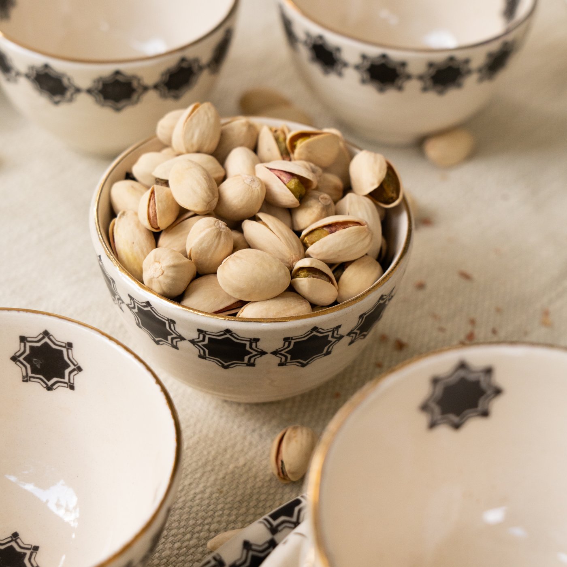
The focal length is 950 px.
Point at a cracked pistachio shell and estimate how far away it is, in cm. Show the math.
Location: (253, 276)
Edge pixels: (216, 272), (289, 279)
Apparent size = sqrt((289 - 216)^2 + (279 - 272)^2) = 73 px
Physical size: about 2.0 cm
Depth = focal length * physical size / apparent size = 950 * 2.0 / 73 = 26.0 cm
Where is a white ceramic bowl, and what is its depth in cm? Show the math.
Location: (241, 338)
Edge pixels: (110, 290), (366, 338)
Apparent size = sqrt((366 - 110)^2 + (338 - 290)^2) = 260 px
Physical size: about 7.4 cm
Depth = focal length * physical size / apparent size = 950 * 7.4 / 260 = 27.0 cm
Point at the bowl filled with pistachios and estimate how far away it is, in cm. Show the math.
Location: (250, 249)
Edge pixels: (89, 220), (400, 279)
Apparent size = sqrt((400 - 89)^2 + (279 - 220)^2) = 317 px
Physical size: about 9.3 cm
Depth = focal length * physical size / apparent size = 950 * 9.3 / 317 = 27.9 cm
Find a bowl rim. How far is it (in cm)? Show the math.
Location: (232, 318)
Edge pixels: (94, 220), (395, 270)
Apparent size = sqrt((395 - 94)^2 + (270 - 220)^2) = 305 px
Physical size: about 8.8 cm
Depth = focal length * physical size / apparent size = 950 * 8.8 / 305 = 27.4 cm
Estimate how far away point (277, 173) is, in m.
0.287
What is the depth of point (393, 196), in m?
0.299
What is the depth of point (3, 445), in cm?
26.9
